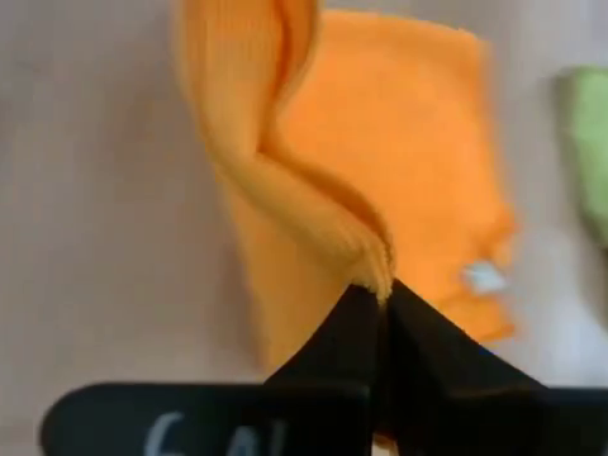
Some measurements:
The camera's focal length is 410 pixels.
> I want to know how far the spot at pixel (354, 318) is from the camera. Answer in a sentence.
The camera is 7.8 centimetres from the spot at pixel (354, 318).
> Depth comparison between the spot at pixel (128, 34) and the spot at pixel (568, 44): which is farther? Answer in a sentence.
The spot at pixel (568, 44) is deeper.
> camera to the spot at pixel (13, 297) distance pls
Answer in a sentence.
I'd estimate 16.7 centimetres.
